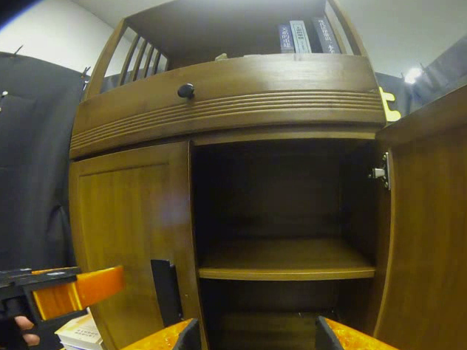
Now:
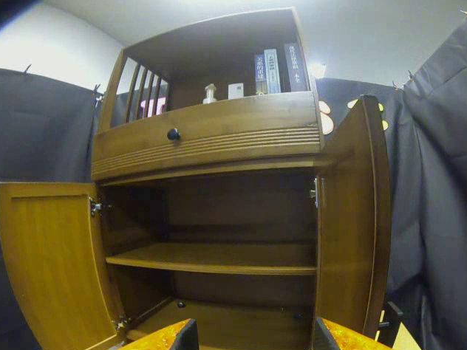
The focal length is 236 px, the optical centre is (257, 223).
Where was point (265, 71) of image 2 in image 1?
[293, 40]
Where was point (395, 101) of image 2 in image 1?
[405, 92]
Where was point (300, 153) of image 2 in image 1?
[359, 121]
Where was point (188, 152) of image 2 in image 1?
[203, 114]
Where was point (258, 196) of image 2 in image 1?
[272, 184]
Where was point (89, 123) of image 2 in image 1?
[76, 107]
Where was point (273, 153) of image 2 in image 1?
[324, 118]
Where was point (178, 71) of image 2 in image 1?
[181, 46]
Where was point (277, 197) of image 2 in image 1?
[295, 185]
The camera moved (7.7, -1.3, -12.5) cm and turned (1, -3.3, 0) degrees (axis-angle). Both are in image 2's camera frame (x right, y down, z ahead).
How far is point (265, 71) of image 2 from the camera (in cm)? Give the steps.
In image 1: (293, 40)
Lens distortion: too large to triangulate
Depth by eye: about 51.2 cm
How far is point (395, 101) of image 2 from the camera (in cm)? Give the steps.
In image 1: (405, 92)
Lens distortion: too large to triangulate
Depth by eye: about 102.6 cm
